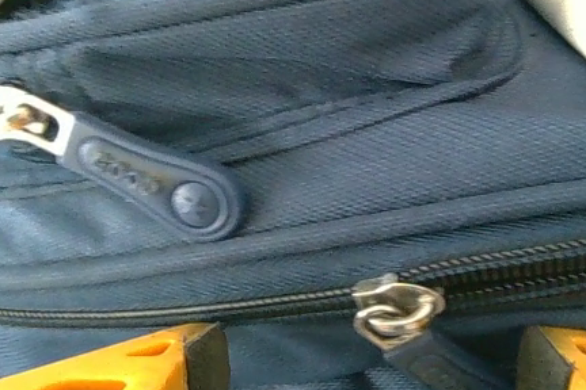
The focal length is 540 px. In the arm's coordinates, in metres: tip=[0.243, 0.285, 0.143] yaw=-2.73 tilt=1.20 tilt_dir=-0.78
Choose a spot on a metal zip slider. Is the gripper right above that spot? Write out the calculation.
Metal zip slider: at (396, 310)
Where the gripper would land: (372, 347)
Error right in the image ~ 0.014 m
Error up in the image ~ 0.002 m
Image right, in the arm's axes = (cos(yaw), sin(yaw)) = (cos(-2.73), sin(-2.73)) = (-0.916, -0.400)
Image up, in the arm's axes = (-sin(yaw), cos(yaw)) = (0.400, -0.916)
Move = error right * image right + error up * image up = 0.014 * (-0.916, -0.400) + 0.002 * (0.400, -0.916) = (-0.012, -0.007) m
New position = tip + move = (0.243, 0.285) + (-0.012, -0.007) = (0.231, 0.278) m
Distance to move = sqrt((-0.012)**2 + (-0.007)**2) = 0.014 m
Lined up (within 0.02 m)? 0.014 < 0.02, so yes
